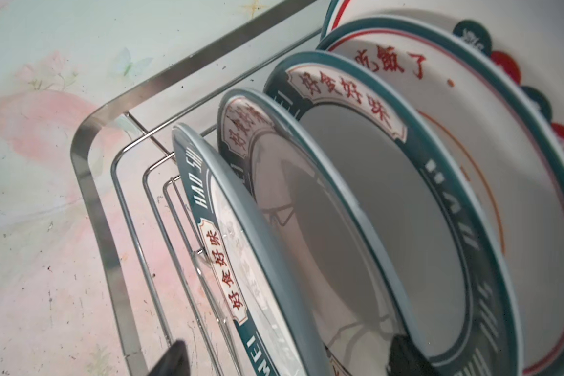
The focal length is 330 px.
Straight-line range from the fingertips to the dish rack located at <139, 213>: 25.0 centimetres.
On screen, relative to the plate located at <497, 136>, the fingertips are lower.
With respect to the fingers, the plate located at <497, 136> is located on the right.
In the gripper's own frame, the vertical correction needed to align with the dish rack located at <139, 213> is 8.5 centimetres down.
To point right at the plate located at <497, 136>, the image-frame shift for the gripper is up.
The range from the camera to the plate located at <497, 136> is 11.3 centimetres.
